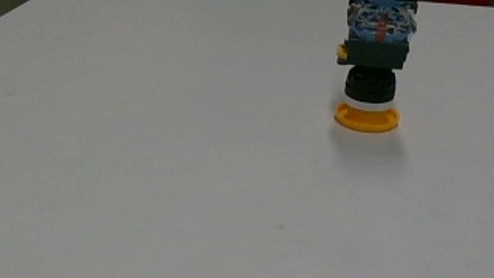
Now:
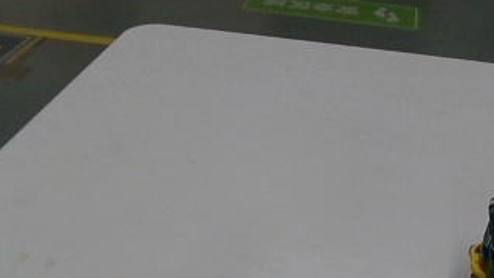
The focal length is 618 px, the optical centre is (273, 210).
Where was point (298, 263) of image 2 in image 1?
[211, 102]
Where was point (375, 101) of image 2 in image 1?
[280, 25]
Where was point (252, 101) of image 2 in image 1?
[174, 26]
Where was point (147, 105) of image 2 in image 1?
[81, 29]
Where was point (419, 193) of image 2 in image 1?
[312, 69]
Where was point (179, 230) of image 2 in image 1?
[111, 88]
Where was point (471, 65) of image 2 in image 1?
hidden
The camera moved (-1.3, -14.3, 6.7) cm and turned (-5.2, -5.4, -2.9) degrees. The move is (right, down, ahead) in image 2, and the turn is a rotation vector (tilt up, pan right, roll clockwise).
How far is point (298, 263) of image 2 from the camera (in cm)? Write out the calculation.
Same point in image 1: (211, 102)
Lens distortion: small
Corrected for the turn = (211, 102) rotated by (5.2, 5.4, 2.9) degrees = (276, 42)
Parallax in y = 42 - 263 = -221 px
Pixels from centre = 42 - 210 = -168 px
Depth = (focal length × move down - pixels from centre × move ahead) / parallax = (618 × (-14.3) - (-168) × 6.7) / (-221) = (-8837.4 - (-1125.6)) / (-221) = -7711.8 / (-221) = 34.9 cm
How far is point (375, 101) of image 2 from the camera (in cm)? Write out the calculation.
Same point in image 1: (280, 25)
Lens distortion: small
Corrected for the turn = (280, 25) rotated by (5.2, 5.4, 2.9) degrees = (351, -37)
Parallax in y = -37 - 101 = -138 px
Pixels from centre = -37 - 210 = -247 px
Depth = (focal length × move down - pixels from centre × move ahead) / parallax = (618 × (-14.3) - (-247) × 6.7) / (-138) = (-8837.4 - (-1654.9)) / (-138) = -7182.5 / (-138) = 52.0 cm
